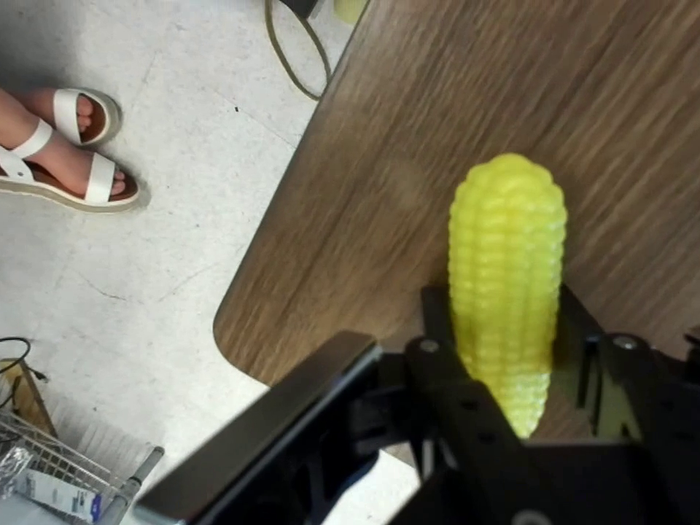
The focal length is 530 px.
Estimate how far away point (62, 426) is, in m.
1.244
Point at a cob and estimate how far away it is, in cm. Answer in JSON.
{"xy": [506, 249], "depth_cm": 14.8}
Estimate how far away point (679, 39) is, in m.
0.149
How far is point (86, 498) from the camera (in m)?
1.138
